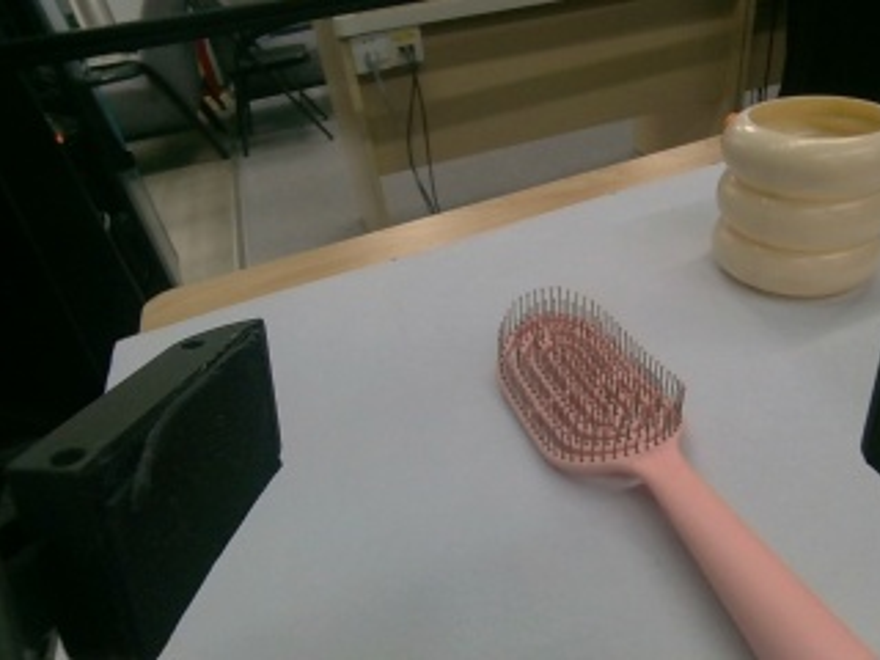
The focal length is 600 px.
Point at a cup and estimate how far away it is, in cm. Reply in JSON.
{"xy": [820, 149], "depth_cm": 31.9}
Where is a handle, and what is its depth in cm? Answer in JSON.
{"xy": [790, 628], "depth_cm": 19.2}
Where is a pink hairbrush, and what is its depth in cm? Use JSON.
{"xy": [592, 391], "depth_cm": 30.9}
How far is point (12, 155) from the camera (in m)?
1.04
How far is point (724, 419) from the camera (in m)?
0.30
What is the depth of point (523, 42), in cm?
153.9
